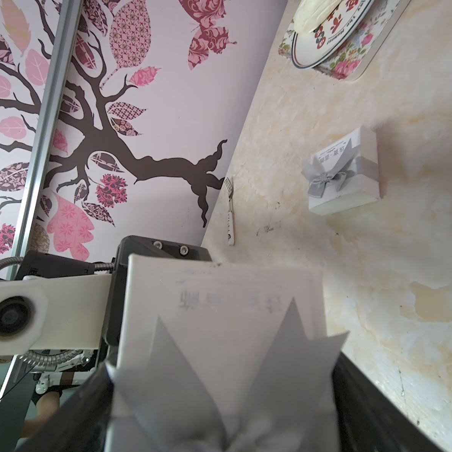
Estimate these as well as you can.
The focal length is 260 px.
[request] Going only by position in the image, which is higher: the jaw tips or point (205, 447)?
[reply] the jaw tips
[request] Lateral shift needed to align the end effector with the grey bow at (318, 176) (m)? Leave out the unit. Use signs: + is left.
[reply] -0.108
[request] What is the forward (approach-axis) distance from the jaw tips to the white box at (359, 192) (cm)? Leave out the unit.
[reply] 18.2
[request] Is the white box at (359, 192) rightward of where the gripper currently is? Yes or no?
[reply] yes
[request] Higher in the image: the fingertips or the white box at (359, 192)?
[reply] the white box at (359, 192)
